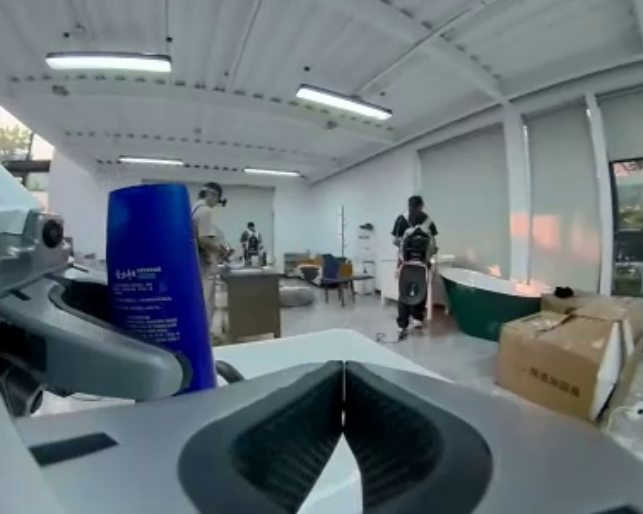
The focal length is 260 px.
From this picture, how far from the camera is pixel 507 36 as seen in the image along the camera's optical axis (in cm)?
149.9

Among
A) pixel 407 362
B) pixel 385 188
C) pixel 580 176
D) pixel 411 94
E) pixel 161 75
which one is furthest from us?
pixel 385 188

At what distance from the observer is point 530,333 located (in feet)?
4.194

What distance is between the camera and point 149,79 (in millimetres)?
2318

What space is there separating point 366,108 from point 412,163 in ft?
5.119

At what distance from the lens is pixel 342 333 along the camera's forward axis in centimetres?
131.3

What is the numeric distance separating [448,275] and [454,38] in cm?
247.4

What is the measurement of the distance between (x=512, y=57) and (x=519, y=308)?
8.153ft

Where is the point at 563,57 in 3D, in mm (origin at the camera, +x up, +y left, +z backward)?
(1964, -2358, -1485)

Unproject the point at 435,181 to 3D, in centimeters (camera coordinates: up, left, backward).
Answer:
(114.4, -173.0, -361.6)

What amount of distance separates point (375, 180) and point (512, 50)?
3095mm

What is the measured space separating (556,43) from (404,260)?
264.7 cm

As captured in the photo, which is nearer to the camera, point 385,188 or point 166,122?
point 166,122

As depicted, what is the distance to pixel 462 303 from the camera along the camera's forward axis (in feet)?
8.002

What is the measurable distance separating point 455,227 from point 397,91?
2009 mm

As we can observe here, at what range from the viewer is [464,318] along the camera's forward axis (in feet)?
8.064

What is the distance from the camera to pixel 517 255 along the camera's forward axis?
96.72 inches

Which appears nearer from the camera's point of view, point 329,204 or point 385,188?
point 385,188

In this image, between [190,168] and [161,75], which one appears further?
[190,168]

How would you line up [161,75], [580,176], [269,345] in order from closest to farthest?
[269,345], [580,176], [161,75]

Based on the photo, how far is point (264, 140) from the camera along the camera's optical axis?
14.345ft

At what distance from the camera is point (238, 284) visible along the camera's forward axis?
2182 millimetres

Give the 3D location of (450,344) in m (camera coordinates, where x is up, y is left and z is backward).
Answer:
(-0.885, -1.260, -2.330)
